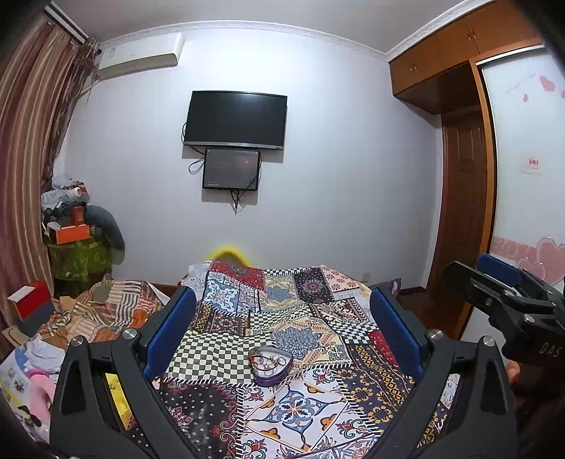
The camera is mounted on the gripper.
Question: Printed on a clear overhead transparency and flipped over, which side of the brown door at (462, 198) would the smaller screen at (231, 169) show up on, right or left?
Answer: Right.

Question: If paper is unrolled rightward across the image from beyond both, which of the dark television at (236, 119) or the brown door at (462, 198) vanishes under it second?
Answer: The brown door.

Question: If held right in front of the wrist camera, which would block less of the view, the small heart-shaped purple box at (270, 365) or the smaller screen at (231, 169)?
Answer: The small heart-shaped purple box.

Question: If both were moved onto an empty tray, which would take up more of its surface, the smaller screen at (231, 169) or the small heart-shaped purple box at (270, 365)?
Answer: The smaller screen.

